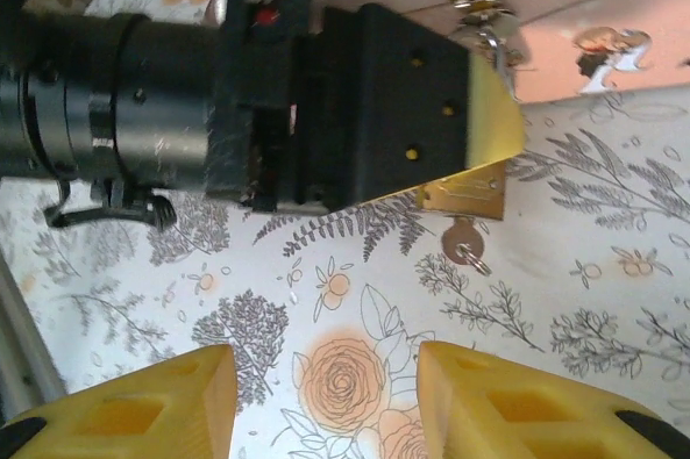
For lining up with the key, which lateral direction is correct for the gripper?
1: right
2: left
1: right
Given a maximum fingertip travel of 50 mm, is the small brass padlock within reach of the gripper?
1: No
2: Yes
1: No
